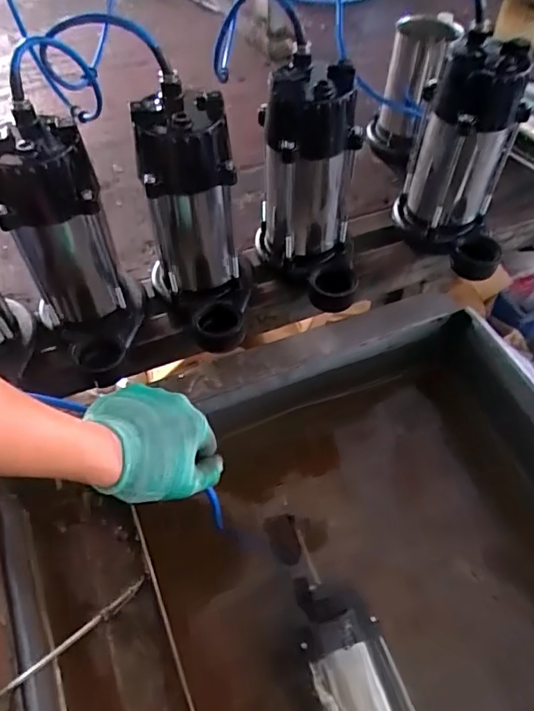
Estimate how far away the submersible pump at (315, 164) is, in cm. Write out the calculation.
Endpoints: (327, 63), (320, 310)
Physical size ≈ 26.7 cm
Size in the image = √((327 − 320)² + (310 − 63)²) = 247 px
Focal length ≈ 550 px
Distance = focal length × physical size ÷ size in the image = 550 × 26.7 ÷ 247 = 59.5 cm
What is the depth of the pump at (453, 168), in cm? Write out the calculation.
Endpoints: (487, 30), (441, 254)
Physical size ≈ 26.2 cm
Size in the image = √((487 − 441)² + (254 − 30)²) = 229 px
Distance = focal length × physical size ÷ size in the image = 550 × 26.2 ÷ 229 = 62.9 cm
